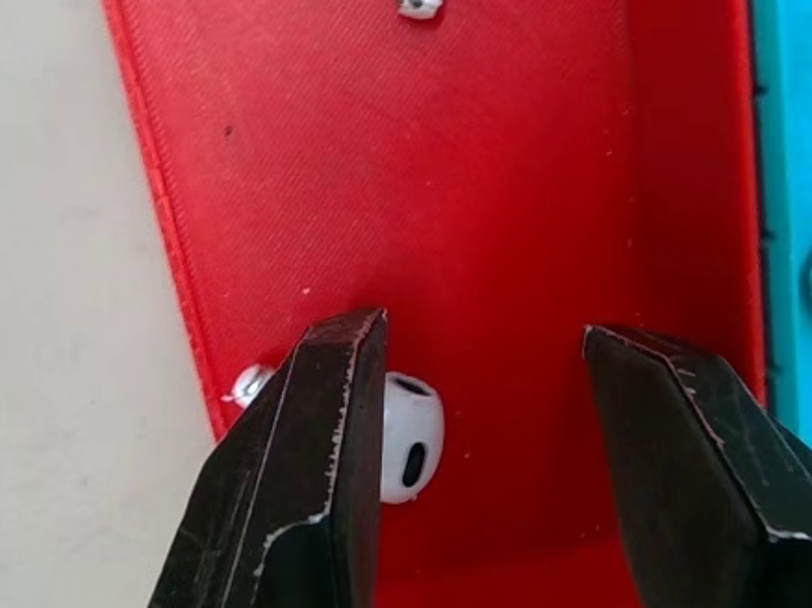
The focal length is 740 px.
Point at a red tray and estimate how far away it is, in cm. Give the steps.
Position in the image: (520, 169)
Edge pixels: (176, 273), (757, 248)
Apparent size = sqrt((757 - 176)^2 + (273 - 248)^2) = 582 px
Physical size: about 8.0 cm
Depth = focal length * physical size / apparent size = 740 * 8.0 / 582 = 10.2 cm
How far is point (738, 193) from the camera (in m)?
0.082
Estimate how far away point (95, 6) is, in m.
0.101
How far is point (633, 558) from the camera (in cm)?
8.6
